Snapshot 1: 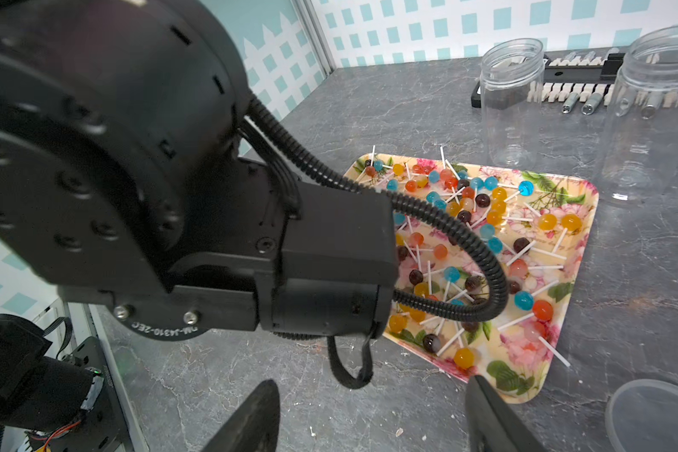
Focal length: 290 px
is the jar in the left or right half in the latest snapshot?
right

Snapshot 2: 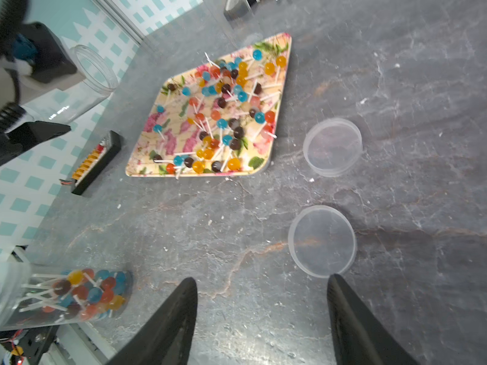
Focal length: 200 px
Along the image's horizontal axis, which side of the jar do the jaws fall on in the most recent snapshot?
right

